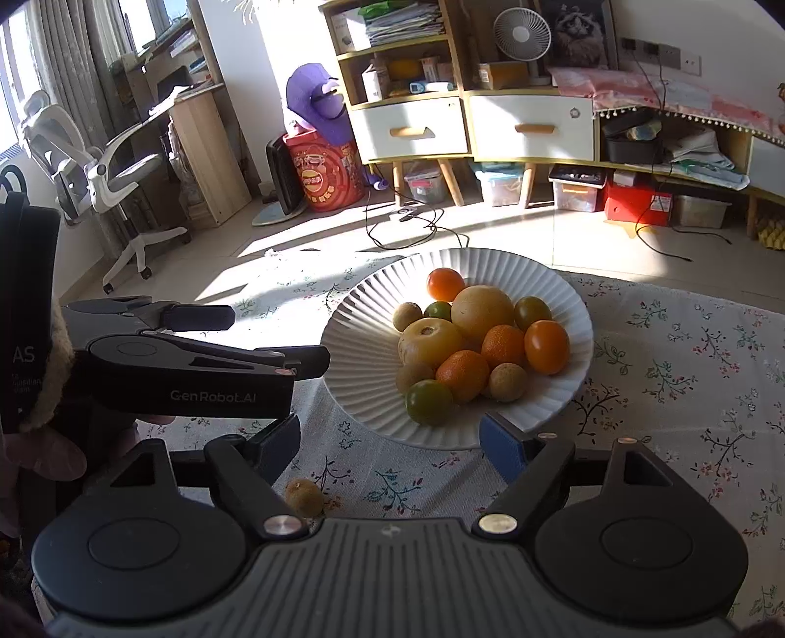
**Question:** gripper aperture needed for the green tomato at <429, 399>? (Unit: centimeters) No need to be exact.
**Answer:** Around 3 centimeters, I'd say.

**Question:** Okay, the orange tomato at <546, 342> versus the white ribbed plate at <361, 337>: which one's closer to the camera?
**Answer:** The nearer one is the orange tomato.

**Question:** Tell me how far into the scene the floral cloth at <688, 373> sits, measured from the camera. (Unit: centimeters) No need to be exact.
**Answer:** The depth is 22 centimeters.

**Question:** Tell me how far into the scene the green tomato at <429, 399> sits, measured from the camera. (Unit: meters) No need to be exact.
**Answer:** I'd say 0.21 meters.

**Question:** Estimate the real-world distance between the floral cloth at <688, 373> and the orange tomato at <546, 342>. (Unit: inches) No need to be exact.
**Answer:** approx 6 inches

